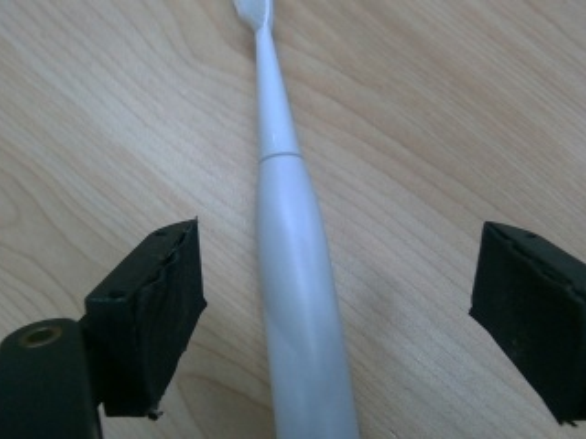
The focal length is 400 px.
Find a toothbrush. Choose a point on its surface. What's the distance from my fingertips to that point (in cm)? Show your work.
Where the fingertips would meet: pixel (334, 242), depth ~ 11.2 cm
Toothbrush: pixel (304, 342), depth ~ 11.9 cm
Forward = object depth - fingertip depth = 11.9 - 11.2 = 0.7 cm
Right of the fingertips ~ -0.8 cm
Down from the fingertips ~ 3.1 cm
Straight-line distance = sqrt(forward**2 + right**2 + down**2) = sqrt(0.7**2 + (-0.8)**2 + 3.1**2) = 3.3 cm
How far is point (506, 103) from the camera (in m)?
0.172
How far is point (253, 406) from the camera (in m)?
0.133
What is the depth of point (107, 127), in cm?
15.5
